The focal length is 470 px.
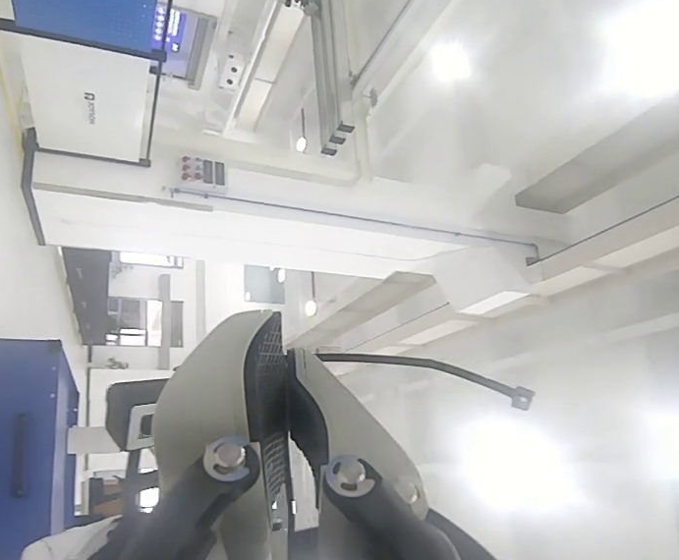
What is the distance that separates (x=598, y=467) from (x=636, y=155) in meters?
2.888

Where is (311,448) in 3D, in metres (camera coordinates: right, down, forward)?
(-0.006, 0.039, 0.106)

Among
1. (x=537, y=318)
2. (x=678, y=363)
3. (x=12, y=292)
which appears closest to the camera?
(x=12, y=292)

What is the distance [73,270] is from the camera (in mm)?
5626

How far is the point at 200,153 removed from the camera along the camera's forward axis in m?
4.633

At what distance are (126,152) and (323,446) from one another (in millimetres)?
4825

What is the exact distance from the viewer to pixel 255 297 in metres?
7.001

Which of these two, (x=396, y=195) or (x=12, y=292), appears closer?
(x=12, y=292)

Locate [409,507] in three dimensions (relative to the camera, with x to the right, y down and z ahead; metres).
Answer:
(0.013, 0.041, 0.081)

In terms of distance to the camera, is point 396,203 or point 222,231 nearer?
point 222,231

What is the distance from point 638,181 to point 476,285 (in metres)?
1.843

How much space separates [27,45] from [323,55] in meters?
2.734

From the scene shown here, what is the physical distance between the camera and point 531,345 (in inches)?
224.86

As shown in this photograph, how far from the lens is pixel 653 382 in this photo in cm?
453.9

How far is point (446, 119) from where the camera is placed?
5.461 meters

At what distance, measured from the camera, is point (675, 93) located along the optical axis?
3.851m

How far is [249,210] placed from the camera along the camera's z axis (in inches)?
183.04
